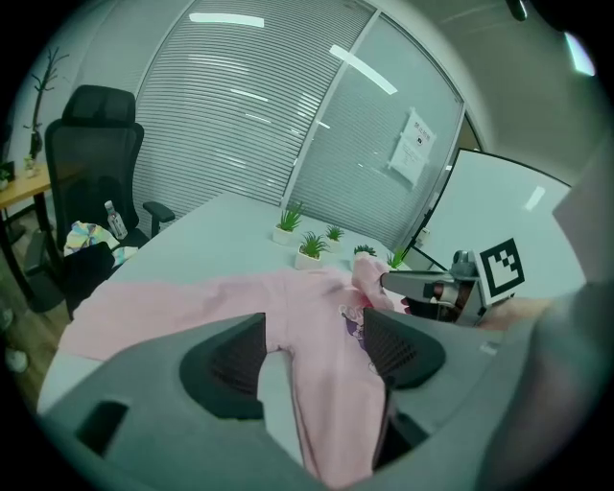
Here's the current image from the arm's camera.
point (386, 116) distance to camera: 26 in
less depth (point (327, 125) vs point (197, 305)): point (197, 305)
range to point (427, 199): 41 in
